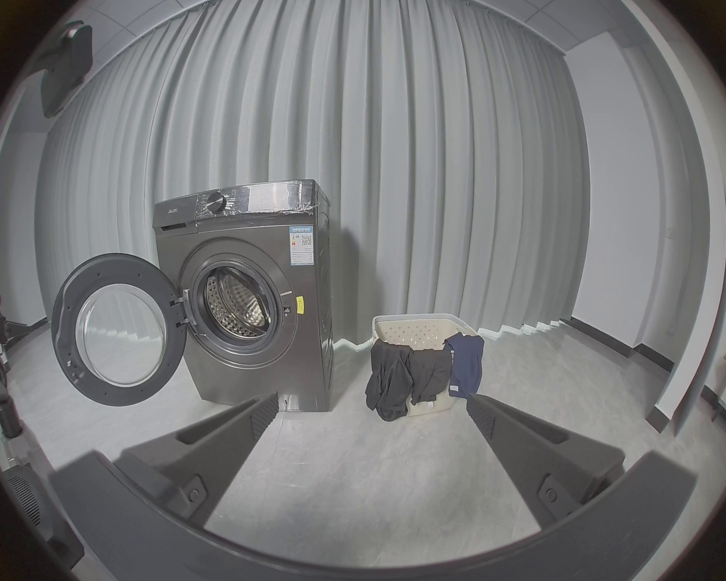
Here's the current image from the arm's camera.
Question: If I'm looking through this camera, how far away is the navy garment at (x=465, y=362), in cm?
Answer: approx. 59.9 centimeters

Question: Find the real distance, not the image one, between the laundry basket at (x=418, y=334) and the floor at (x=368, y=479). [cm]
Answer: approx. 61.0 centimeters

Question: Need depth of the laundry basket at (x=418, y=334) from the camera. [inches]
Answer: approx. 35.2 inches

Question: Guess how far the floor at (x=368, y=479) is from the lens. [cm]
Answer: approx. 48.6 centimeters

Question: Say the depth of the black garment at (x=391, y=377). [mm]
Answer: approx. 593 millimeters

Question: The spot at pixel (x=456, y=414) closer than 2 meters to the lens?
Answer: yes

